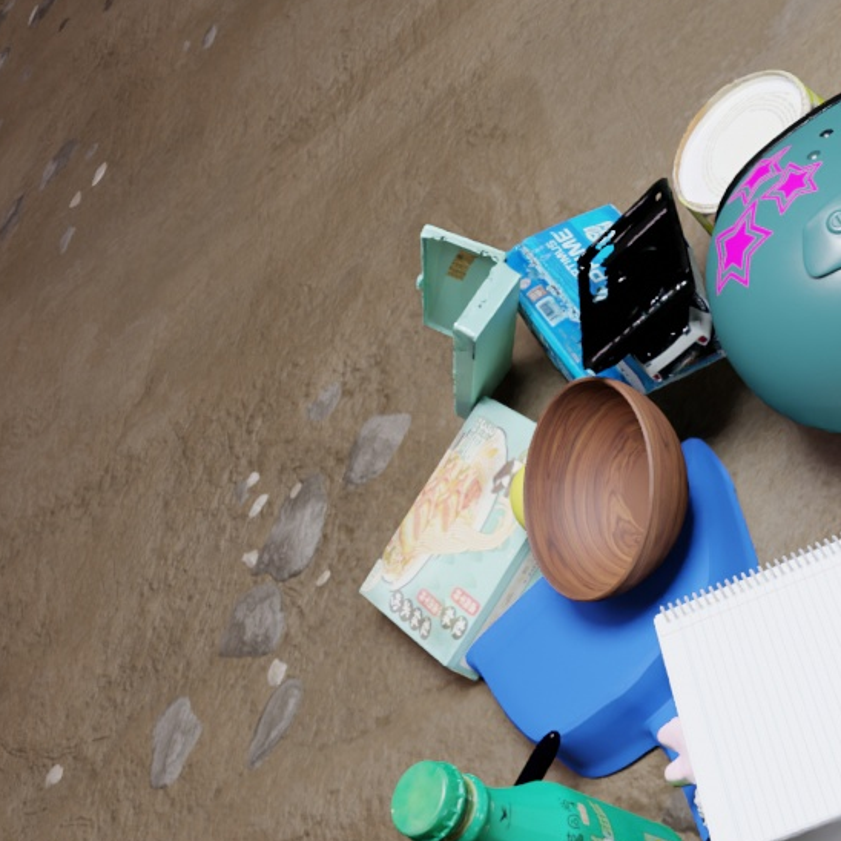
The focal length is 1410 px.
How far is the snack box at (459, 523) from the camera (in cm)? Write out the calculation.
Opposite edges: (534, 422), (407, 636)
Real size: about 19.7 cm
Size in pixels = sqrt((534 - 407)^2 + (636 - 422)^2) = 249 px
Distance = focal length * real size / size in pixels = 1410 * 19.7 / 249 = 111.6 cm
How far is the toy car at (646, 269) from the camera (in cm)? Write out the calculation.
Opposite edges: (658, 180), (658, 385)
Real size: about 14.1 cm
Size in pixels = 385 - 180 = 205 px
Distance = focal length * real size / size in pixels = 1410 * 14.1 / 205 = 97.0 cm
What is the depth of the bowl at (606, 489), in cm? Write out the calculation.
Opposite edges: (598, 377), (598, 601)
Real size: about 14.9 cm
Size in pixels = 601 - 377 = 224 px
Distance = focal length * real size / size in pixels = 1410 * 14.9 / 224 = 93.8 cm
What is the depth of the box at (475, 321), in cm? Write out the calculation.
Opposite edges: (471, 239), (459, 416)
Real size: about 14.1 cm
Size in pixels = sqrt((471 - 459)^2 + (416 - 239)^2) = 177 px
Distance = focal length * real size / size in pixels = 1410 * 14.1 / 177 = 112.3 cm
